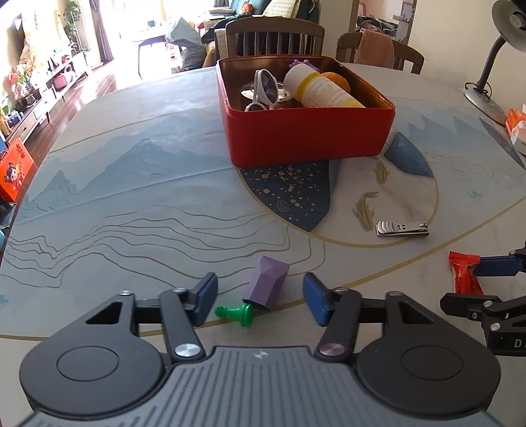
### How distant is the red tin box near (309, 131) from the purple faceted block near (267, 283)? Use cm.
14.5 cm

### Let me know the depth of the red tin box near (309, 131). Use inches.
8.6 in

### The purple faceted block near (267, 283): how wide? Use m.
0.021 m

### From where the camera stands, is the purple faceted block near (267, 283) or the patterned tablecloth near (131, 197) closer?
the purple faceted block

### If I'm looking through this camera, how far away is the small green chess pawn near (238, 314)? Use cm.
14.9 cm

